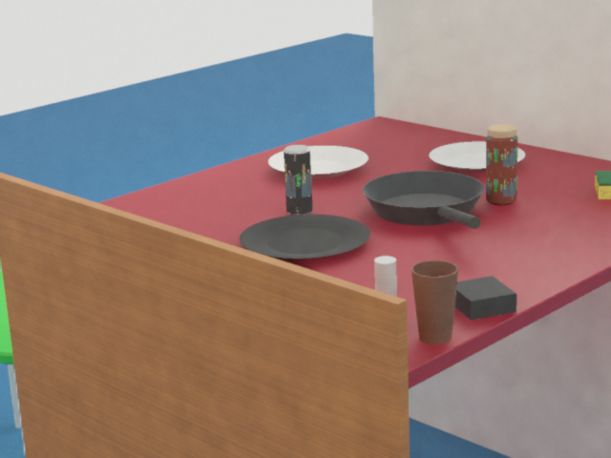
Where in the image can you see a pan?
(425, 196)

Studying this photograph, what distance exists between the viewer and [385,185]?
263.9 cm

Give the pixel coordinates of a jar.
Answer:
[501, 164]

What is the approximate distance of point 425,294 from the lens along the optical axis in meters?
1.933

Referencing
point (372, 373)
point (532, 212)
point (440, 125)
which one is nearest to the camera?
point (372, 373)

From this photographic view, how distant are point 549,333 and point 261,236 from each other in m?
0.959

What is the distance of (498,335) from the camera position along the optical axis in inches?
79.99

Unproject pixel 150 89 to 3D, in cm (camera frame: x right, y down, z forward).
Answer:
(-88.9, -80.1, 740.6)

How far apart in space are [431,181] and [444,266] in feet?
2.298

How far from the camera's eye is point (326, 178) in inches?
110.09

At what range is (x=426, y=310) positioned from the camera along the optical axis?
6.379 feet

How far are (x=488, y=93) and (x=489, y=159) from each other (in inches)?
19.98

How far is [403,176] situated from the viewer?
2661mm

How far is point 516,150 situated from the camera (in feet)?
8.348

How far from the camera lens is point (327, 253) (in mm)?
2325

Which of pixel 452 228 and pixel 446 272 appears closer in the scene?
pixel 446 272

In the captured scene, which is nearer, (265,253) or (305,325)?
(305,325)

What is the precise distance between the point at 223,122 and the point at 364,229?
13.945ft

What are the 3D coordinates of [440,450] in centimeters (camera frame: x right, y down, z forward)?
(34.8, 57.1, 332.8)
